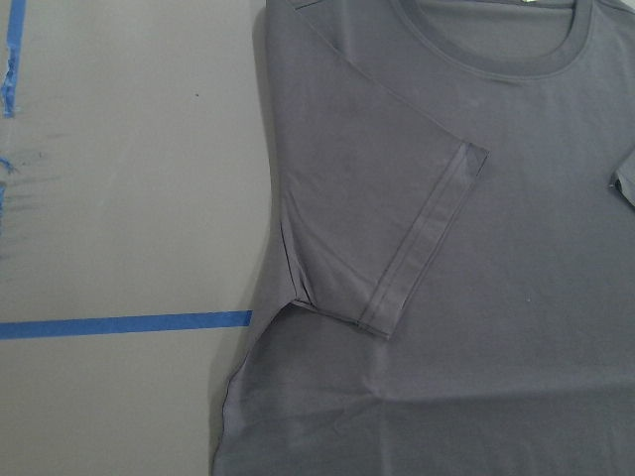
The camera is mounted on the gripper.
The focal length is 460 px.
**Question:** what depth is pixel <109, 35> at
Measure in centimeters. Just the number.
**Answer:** 34.4

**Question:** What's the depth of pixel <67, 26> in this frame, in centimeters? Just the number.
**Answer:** 34.0

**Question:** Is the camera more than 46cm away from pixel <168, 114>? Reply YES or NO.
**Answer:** NO.

